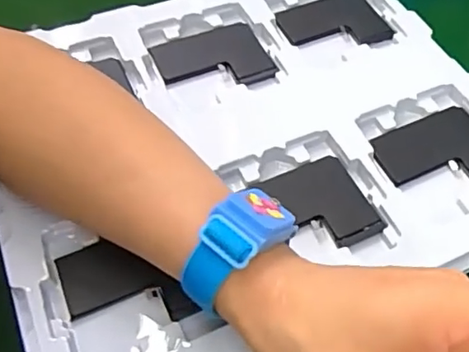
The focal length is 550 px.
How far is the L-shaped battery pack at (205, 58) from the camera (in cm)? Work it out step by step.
Opposite edges: (161, 75), (263, 47)
True size ≈ 7.7 cm
Size in pixels = √((263 − 161)² + (75 − 47)²) = 106 px
Depth = focal length × true size / size in pixels = 550 × 7.7 / 106 = 40.0 cm
